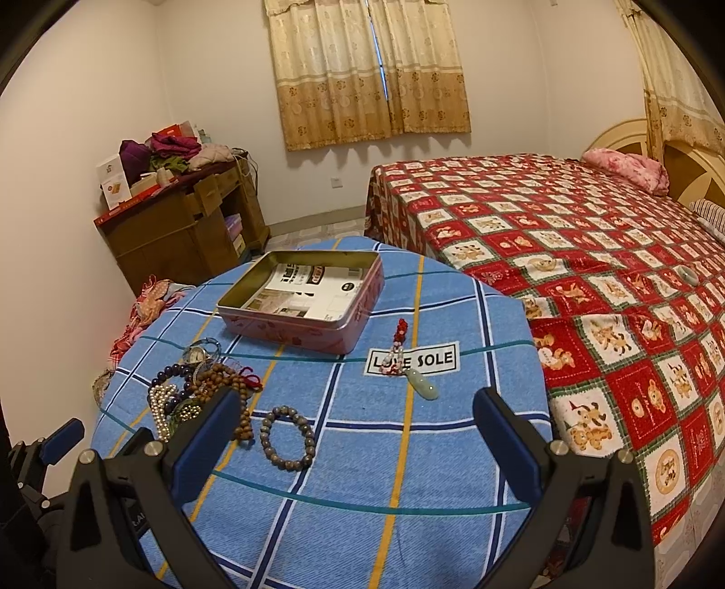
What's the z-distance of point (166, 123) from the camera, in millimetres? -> around 1426 mm
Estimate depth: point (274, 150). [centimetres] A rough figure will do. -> around 190 cm
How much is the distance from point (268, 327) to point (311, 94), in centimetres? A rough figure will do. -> around 208 cm
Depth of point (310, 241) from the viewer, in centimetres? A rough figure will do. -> around 211 cm
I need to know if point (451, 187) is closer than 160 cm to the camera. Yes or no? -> yes
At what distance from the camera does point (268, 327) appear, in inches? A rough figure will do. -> around 13 in
